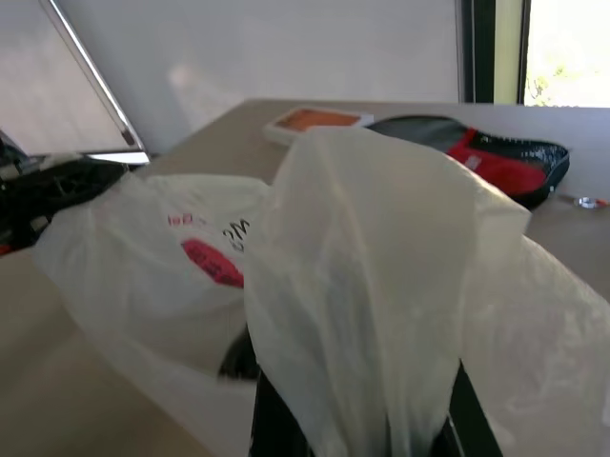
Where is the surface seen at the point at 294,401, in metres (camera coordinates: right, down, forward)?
(-0.001, 0.029, 0.062)

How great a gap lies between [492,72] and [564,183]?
0.42m

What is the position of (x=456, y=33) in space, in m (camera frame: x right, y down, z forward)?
(0.293, -0.366, 0.704)

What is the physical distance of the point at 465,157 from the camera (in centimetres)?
41.8

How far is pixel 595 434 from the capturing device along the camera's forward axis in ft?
0.43

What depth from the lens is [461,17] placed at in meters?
0.68

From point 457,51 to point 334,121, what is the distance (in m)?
0.33

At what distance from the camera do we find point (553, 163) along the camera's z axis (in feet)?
1.21

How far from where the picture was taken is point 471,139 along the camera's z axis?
44.3cm

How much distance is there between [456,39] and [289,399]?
31.89 inches

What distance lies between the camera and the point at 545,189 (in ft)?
1.15

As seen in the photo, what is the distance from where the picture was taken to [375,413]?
6.0 centimetres

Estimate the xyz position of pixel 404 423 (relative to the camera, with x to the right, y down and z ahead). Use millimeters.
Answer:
(17, 31, 60)

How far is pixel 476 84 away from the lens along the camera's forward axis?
0.71 meters

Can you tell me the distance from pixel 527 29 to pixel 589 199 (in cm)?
57.7

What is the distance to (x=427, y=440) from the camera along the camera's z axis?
59 mm
